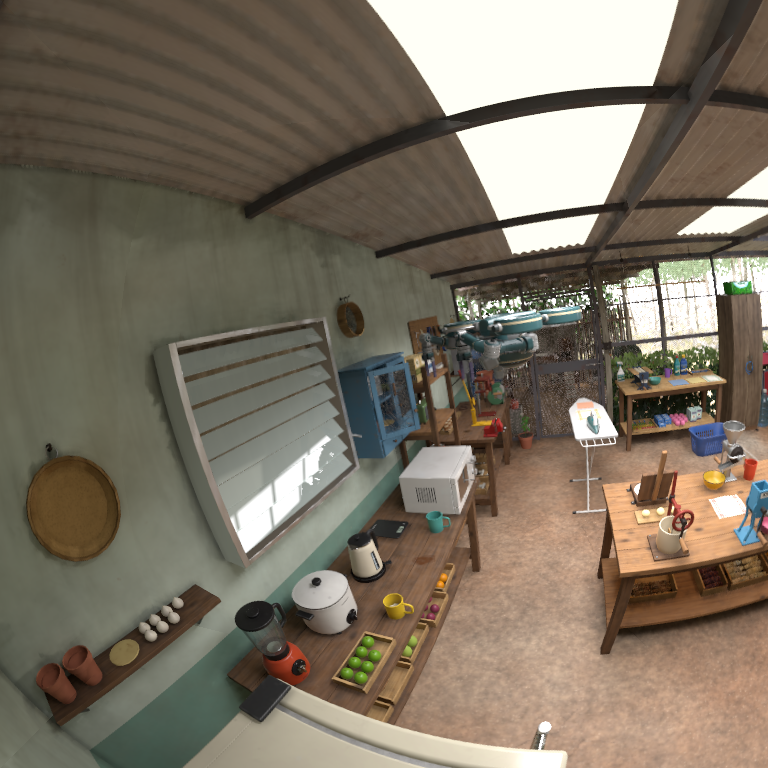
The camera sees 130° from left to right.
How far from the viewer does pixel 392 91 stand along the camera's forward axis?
2.536 feet

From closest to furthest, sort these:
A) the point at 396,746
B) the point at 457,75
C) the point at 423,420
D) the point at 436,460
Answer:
the point at 396,746 → the point at 457,75 → the point at 436,460 → the point at 423,420

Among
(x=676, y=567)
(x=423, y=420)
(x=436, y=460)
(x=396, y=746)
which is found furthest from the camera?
(x=423, y=420)

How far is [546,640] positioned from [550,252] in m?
3.536

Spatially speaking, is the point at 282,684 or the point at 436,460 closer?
the point at 282,684

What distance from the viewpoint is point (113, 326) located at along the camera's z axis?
2.747 feet

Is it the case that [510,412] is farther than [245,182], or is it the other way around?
[510,412]

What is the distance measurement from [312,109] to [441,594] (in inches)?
102.89

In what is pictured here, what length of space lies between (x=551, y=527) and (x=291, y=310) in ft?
9.253

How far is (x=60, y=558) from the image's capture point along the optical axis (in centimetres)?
56.2

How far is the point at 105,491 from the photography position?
0.741 metres

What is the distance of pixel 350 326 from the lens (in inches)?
84.66

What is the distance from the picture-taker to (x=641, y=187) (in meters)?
1.276

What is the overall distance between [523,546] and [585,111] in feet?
9.919

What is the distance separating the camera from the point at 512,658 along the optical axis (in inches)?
58.97

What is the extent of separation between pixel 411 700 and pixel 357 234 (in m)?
2.975

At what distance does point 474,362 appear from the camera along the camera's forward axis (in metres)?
4.737

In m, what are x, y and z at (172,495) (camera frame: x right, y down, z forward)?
(-0.734, 0.387, 0.976)

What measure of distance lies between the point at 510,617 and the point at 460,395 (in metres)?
2.981

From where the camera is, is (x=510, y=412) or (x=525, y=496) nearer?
(x=525, y=496)

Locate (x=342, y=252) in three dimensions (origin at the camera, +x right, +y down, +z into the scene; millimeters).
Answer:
(-277, -879, 2140)

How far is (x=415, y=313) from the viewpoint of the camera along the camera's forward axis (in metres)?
3.232

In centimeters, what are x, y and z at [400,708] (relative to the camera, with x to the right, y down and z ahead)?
(8.4, 166.2, 117.1)
